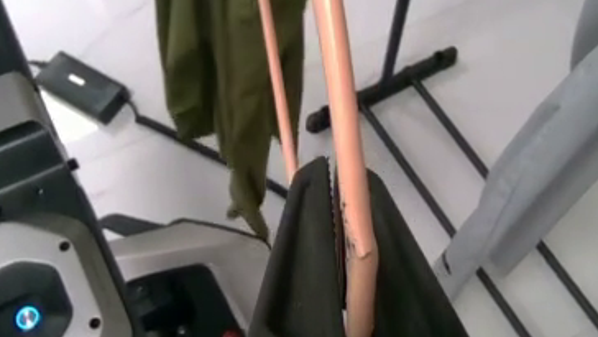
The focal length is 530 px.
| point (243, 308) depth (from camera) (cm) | 84.2 |
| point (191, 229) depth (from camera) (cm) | 89.8 |
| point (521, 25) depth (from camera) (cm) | 138.5 |
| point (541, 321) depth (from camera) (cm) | 105.3 |
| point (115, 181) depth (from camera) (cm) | 120.8 |
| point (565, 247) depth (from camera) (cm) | 112.2 |
